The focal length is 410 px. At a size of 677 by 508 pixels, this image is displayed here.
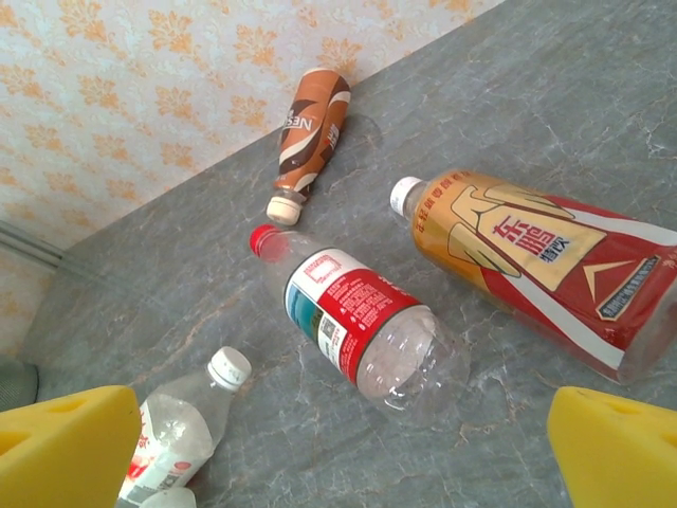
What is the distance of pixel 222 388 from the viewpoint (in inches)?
12.87

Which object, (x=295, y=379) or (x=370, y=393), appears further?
(x=295, y=379)

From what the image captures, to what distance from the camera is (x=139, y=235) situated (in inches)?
24.95

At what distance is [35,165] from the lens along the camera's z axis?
2.086 ft

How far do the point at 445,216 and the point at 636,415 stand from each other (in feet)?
0.580

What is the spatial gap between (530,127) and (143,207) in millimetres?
595

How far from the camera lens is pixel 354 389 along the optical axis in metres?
0.295

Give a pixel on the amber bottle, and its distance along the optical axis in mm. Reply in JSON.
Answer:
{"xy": [529, 259], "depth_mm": 203}

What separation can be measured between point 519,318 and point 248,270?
287mm

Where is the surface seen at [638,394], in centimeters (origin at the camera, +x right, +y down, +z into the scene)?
(14.8, 7.2, 20.5)

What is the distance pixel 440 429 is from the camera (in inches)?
9.80

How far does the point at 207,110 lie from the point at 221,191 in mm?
106

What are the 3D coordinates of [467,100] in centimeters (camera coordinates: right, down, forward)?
(11.3, -13.7, 37.6)

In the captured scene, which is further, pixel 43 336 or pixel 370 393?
pixel 43 336

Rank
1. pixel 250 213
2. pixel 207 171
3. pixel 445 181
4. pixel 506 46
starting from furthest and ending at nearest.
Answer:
pixel 207 171 → pixel 250 213 → pixel 506 46 → pixel 445 181

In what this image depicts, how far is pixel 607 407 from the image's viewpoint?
0.078 meters

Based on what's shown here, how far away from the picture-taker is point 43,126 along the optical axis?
1.879 ft

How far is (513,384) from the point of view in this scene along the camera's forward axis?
0.782 ft
